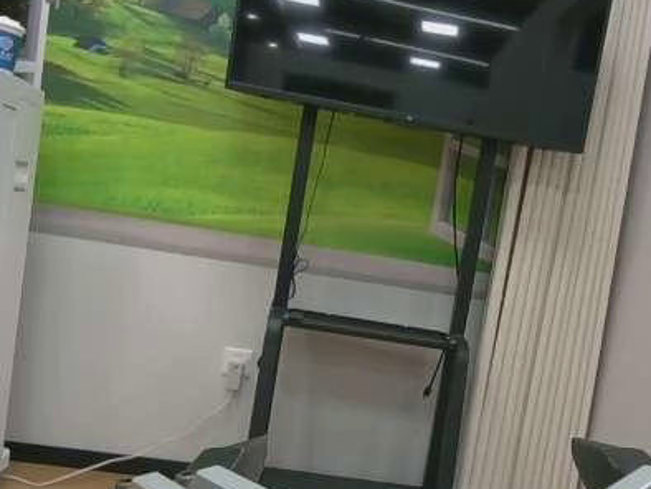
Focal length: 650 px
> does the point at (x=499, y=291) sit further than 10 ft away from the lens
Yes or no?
No
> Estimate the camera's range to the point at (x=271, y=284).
6.5 ft
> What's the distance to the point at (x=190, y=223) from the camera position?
6.5 ft
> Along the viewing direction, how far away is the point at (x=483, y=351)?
6.1 ft
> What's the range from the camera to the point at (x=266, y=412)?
5.6 ft
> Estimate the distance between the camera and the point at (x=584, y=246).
6.1 ft
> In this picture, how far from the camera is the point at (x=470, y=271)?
6.1 ft
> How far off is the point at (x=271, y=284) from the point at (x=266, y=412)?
1.4 ft
